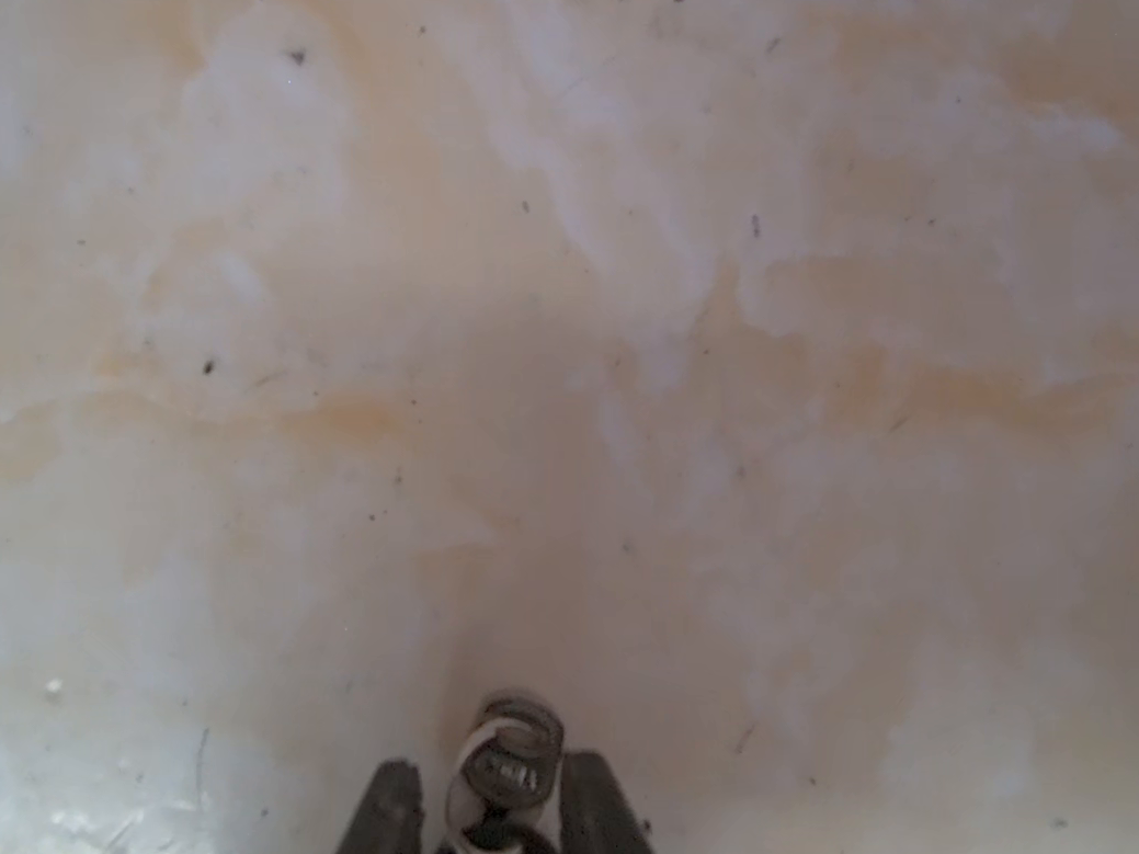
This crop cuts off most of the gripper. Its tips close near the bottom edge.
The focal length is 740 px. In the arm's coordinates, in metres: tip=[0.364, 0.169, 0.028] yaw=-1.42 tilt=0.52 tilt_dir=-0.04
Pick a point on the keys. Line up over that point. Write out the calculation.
Keys: pixel (507, 773)
Spot straight below the gripper: (470, 774)
Error right in the picture ≈ 0.006 m
Error up in the picture ≈ 0.000 m
Picture right, in the arm's axes = (cos(yaw), sin(yaw)) = (cos(-1.42), sin(-1.42)) = (0.150, -0.989)
Picture up, in the arm's axes = (-sin(yaw), cos(yaw)) = (0.989, 0.150)
Move = error right * picture right + error up * picture up = 0.006 * (0.150, -0.989) + 0.000 * (0.989, 0.150) = (0.001, -0.006) m
Target = tip + move = (0.364, 0.169) + (0.001, -0.006) = (0.365, 0.163) m
Length of the move = sqrt(0.001^2 + (-0.006)^2) = 0.006 m
Lined up to begin with (within 0.02 m)? 0.006 < 0.02, so yes
